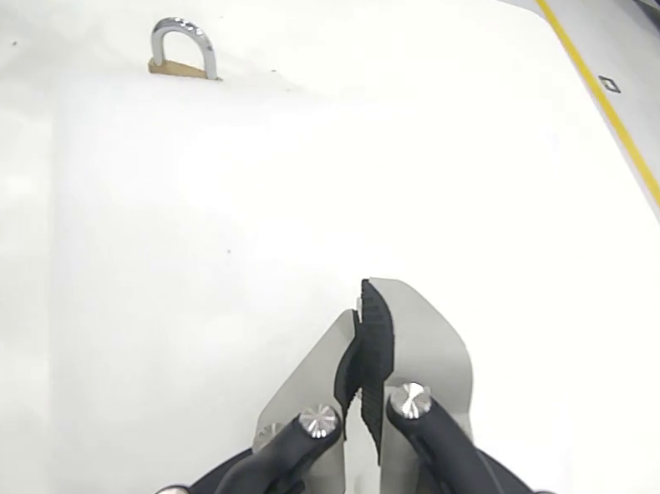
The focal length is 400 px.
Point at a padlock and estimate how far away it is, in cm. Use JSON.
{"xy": [161, 68], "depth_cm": 28.1}
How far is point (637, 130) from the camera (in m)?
2.015
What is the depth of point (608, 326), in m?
0.289
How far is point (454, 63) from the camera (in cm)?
39.0
